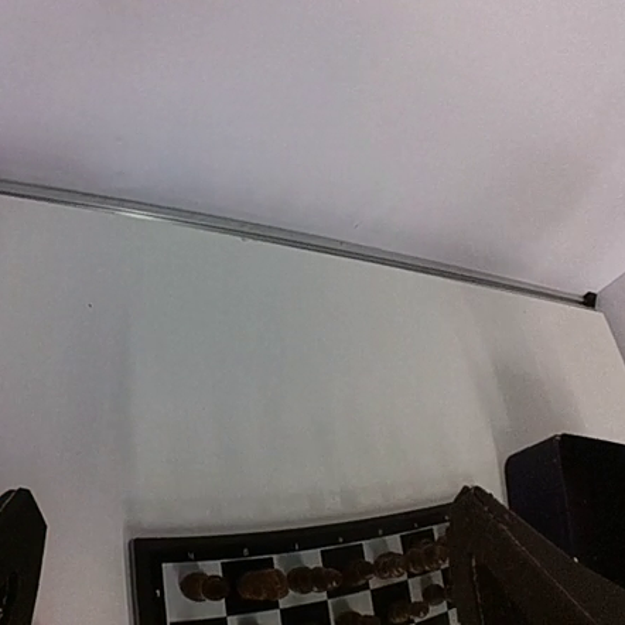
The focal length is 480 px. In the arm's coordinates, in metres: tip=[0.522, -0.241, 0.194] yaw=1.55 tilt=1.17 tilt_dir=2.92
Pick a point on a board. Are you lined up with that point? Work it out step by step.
Board: at (161, 560)
Spot straight below the gripper: (103, 566)
Offset right in the image ≈ 0.029 m
Offset up in the image ≈ 0.006 m
Image right, in the arm's axes = (cos(yaw), sin(yaw)) = (cos(1.55), sin(1.55)) = (0.021, 1.000)
Image up, in the arm's axes = (-sin(yaw), cos(yaw)) = (-1.000, 0.021)
Move = offset right × image right + offset up × image up = 0.029 × (0.021, 1.000) + 0.006 × (-1.000, 0.021) = (-0.005, 0.029) m
Goal = tip + move = (0.522, -0.241) + (-0.005, 0.029) = (0.517, -0.212) m
Length of the move = √((-0.005)² + 0.029²) = 0.029 m
Lined up (within 0.02 m)? 0.029 ≥ 0.02, so no
